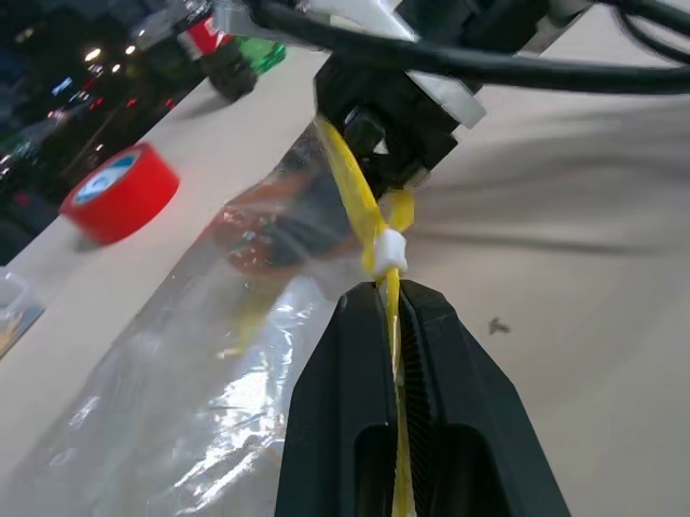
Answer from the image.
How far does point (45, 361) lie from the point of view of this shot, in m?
about 0.304 m
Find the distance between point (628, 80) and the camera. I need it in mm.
about 99 mm
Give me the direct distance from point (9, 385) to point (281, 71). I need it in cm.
about 43.6 cm
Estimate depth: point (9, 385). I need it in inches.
about 12.0 in
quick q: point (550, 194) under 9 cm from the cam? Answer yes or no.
no
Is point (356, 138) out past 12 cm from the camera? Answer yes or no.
yes
